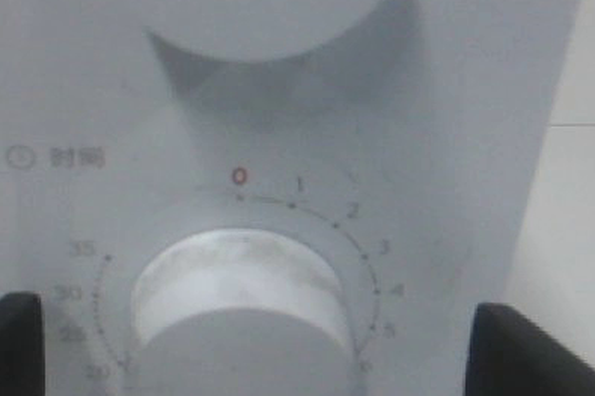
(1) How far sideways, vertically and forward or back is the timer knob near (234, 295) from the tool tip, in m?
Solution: I'd say 0.005 m left, 0.015 m up and 0.008 m back.
